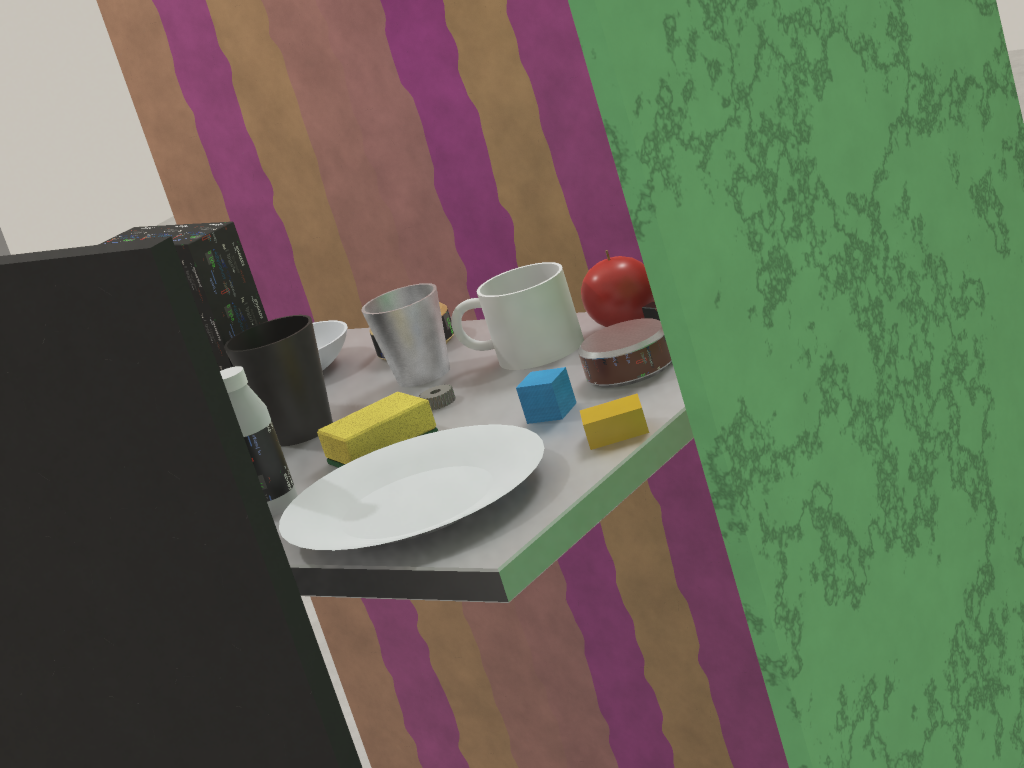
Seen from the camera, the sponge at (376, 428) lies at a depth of 194 centimetres.
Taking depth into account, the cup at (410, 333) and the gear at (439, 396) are 9 centimetres apart.
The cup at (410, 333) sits 210 centimetres from the camera.
